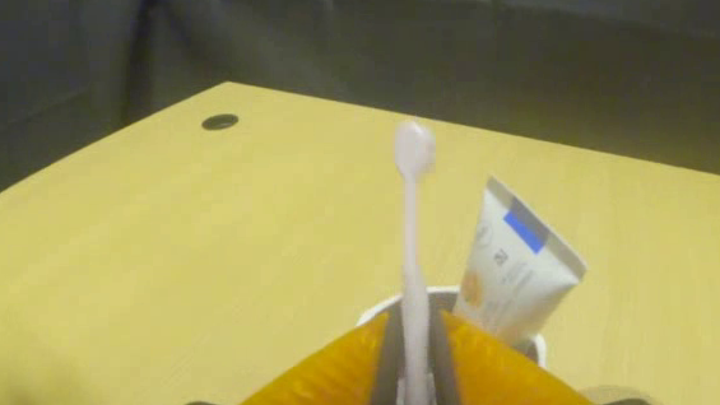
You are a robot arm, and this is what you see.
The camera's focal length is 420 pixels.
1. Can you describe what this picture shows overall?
A gripper with orange fingers is around a pale toothbrush, which stands upright above a light wooden table. Just behind it is a white-rimmed container with a white tube leaning in it. The background is dark grey.
2. what's the real distance the point at (120, 103) to the pale wooden worktop at (136, 271)
Answer in a sentence.
The vector from the point at (120, 103) to the pale wooden worktop at (136, 271) has a length of 712 millimetres.
3. Compute the depth of the pale wooden worktop at (136, 271) in camera coordinates. Answer in a sentence.
The pale wooden worktop at (136, 271) sits 340 millimetres from the camera.
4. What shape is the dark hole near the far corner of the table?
Round
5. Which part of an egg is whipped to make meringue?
The white
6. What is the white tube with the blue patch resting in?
A white-rimmed container
7. what is distance of the point at (179, 395) to the camera
Answer in a sentence.
Relative to the camera, the point at (179, 395) sits at a depth of 222 millimetres.
8. the depth at the point at (701, 389)? Answer in a sentence.
Seen from the camera, the point at (701, 389) lies at a depth of 188 millimetres.
